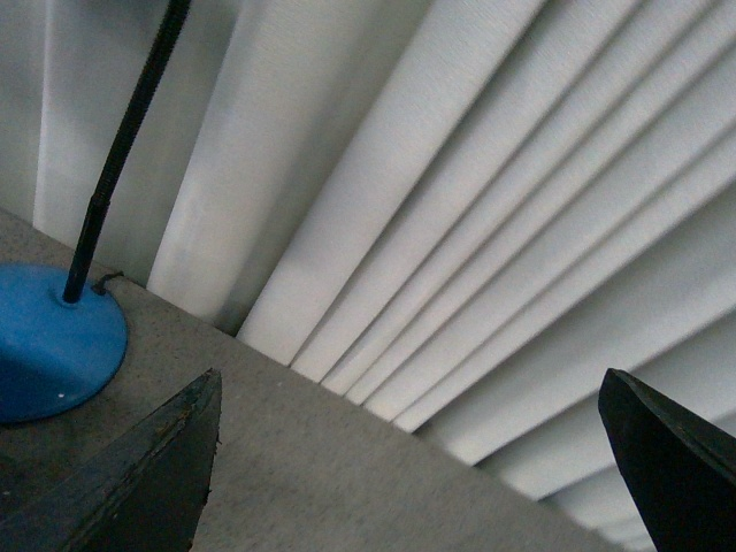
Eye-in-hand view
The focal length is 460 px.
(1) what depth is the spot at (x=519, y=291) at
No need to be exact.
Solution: 34 centimeters
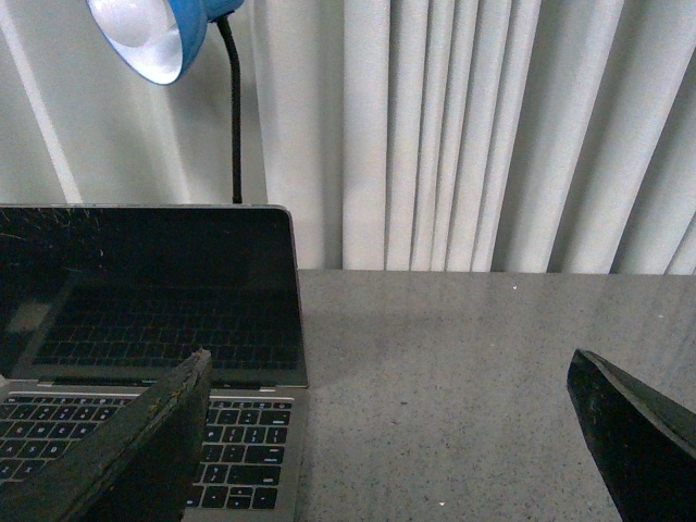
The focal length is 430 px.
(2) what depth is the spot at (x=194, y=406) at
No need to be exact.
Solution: 9 centimeters
